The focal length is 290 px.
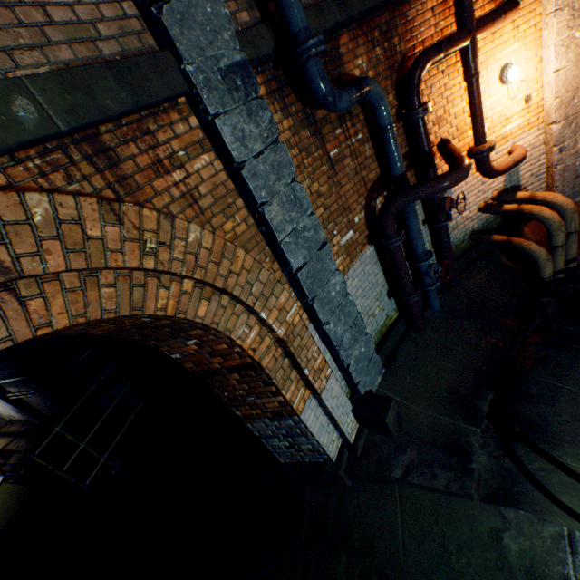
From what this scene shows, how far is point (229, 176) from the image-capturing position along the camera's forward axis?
2.61 m

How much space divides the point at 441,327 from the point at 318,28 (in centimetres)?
448

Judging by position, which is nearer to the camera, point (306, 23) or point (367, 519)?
point (306, 23)

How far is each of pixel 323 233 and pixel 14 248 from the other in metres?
2.64

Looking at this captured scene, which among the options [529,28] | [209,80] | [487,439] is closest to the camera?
[209,80]

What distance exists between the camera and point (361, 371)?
400cm

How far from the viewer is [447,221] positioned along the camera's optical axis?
455 cm

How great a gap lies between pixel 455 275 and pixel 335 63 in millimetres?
3837

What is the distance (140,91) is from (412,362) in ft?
15.3

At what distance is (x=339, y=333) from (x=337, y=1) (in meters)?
3.71

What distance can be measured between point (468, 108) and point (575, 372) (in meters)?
4.11

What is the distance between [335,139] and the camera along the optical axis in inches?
141

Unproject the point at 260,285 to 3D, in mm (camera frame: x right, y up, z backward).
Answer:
(-273, 46, -2686)

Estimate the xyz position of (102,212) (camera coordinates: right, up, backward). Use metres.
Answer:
(-1.08, 0.45, -1.67)

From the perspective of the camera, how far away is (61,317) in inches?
61.9

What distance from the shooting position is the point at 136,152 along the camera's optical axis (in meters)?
2.00

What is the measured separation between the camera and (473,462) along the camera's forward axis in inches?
134

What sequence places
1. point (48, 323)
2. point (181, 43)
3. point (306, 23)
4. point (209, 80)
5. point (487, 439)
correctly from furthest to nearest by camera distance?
point (487, 439)
point (306, 23)
point (209, 80)
point (181, 43)
point (48, 323)

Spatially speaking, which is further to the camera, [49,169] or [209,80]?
[209,80]

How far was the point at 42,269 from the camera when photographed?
1.42m

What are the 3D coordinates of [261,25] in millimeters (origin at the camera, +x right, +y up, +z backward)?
(-264, 2441, -2680)

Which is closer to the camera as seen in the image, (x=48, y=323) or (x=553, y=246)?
(x=48, y=323)

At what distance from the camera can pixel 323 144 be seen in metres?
3.48
